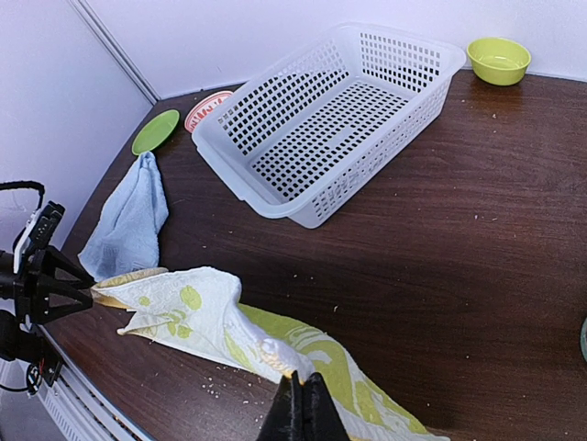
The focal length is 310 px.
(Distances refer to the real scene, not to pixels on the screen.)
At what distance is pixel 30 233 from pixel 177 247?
0.796 ft

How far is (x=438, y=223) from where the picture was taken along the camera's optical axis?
0.341 metres

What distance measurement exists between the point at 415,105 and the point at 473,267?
0.620ft

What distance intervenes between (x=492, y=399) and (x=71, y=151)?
991 millimetres

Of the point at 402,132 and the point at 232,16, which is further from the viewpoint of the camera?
the point at 232,16

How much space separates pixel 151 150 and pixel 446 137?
606 mm

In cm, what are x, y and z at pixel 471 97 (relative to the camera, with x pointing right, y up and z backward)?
(28.3, 19.6, -42.6)

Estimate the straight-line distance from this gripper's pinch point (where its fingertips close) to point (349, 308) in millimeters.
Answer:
246

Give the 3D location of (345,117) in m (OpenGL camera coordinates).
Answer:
(0.077, 0.165, -0.485)

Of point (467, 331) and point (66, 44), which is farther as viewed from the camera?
point (66, 44)

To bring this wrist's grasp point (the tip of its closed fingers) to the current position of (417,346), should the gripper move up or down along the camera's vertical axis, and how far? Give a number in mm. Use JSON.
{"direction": "down", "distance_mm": 74}

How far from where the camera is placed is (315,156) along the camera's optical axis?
18.30 inches

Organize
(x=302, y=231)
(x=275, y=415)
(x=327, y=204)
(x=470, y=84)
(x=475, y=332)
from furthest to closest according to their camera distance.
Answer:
(x=470, y=84), (x=302, y=231), (x=327, y=204), (x=475, y=332), (x=275, y=415)

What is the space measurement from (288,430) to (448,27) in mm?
603

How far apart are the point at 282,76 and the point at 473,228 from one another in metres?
0.369

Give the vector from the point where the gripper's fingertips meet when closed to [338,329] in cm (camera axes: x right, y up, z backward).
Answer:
(4.2, -6.4, -22.7)

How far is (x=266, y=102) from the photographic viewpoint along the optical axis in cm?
48.2

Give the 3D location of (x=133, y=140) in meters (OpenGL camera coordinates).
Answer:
(-0.456, 0.217, -0.761)

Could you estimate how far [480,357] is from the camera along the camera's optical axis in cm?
24.9

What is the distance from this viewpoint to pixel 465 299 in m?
0.285

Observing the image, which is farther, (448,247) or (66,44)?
(66,44)

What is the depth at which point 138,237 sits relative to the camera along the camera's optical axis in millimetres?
478

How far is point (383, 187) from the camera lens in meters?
0.396

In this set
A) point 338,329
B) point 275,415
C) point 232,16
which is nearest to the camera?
point 275,415

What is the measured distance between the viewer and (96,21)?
2.086 ft

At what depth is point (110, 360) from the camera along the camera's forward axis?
39.9cm

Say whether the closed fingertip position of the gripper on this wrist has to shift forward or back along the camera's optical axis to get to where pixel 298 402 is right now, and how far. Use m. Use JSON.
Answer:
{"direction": "back", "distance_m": 0.019}
